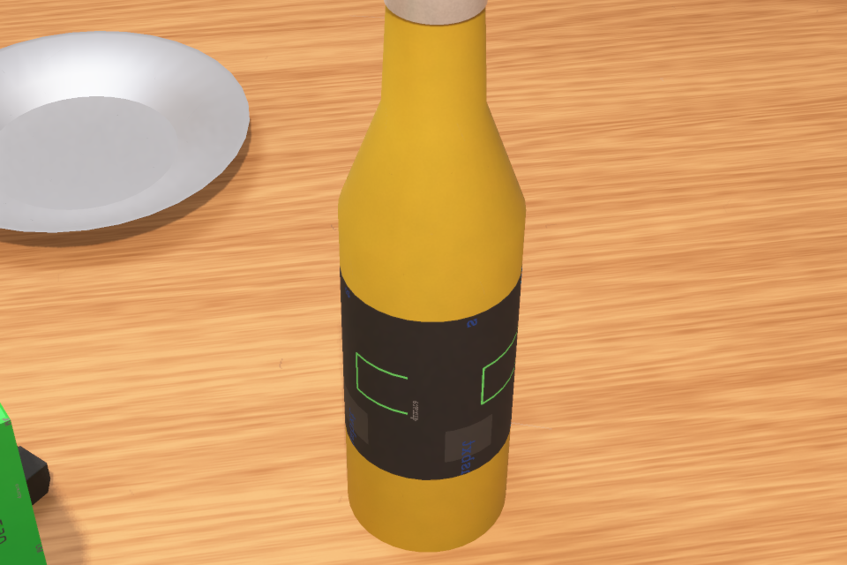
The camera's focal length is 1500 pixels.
Could you estimate how far the plate at (110, 128) is from the camera? Report lengths in centimeters. -> Approximately 73.6 centimeters.
Could you estimate how far the surface at (161, 169) is from the camera? Report lengths in centimeters. -> Approximately 71.1 centimeters.
Could you estimate how far the surface at (477, 2) is from the camera? Report lengths in centimeters. -> Approximately 41.9 centimeters.
Could you estimate how far the surface at (482, 463) is from the camera? Report lengths in centimeters. -> Approximately 52.6 centimeters.
